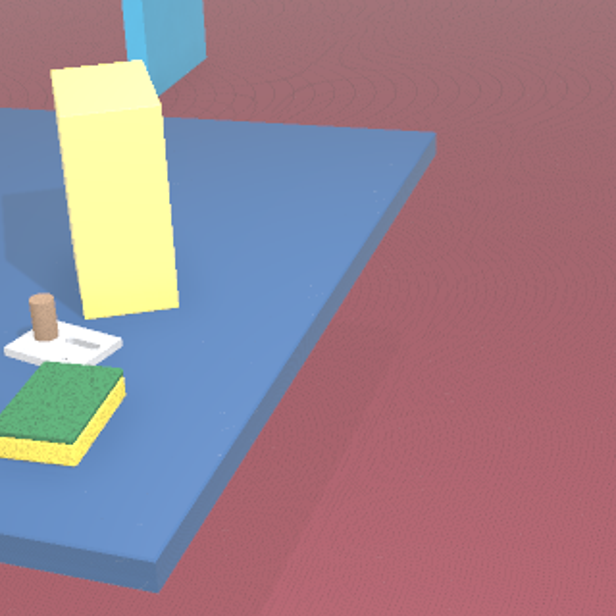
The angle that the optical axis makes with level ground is 27°.
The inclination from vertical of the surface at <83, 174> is 0°.
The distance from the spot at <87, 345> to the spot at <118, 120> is 19.7cm.
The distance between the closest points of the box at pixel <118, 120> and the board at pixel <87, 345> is 2.4cm.
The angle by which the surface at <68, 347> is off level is 5°.
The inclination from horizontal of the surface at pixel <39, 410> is 0°.
